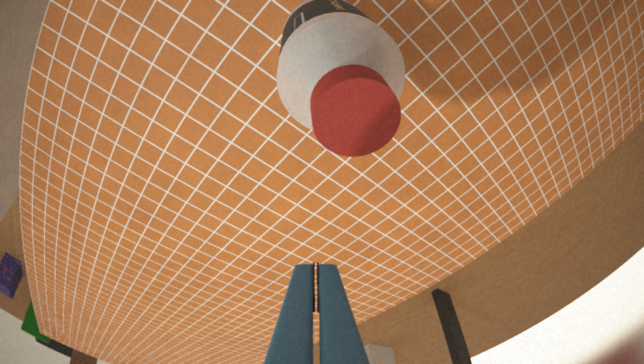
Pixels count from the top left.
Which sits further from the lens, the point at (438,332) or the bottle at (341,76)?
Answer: point at (438,332)
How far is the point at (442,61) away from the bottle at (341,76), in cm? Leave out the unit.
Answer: 15
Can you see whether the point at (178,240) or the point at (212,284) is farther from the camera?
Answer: point at (212,284)
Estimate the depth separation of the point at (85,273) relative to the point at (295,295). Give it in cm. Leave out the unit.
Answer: 26
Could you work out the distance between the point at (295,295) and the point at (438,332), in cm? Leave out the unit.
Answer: 291
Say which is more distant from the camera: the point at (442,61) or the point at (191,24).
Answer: point at (442,61)
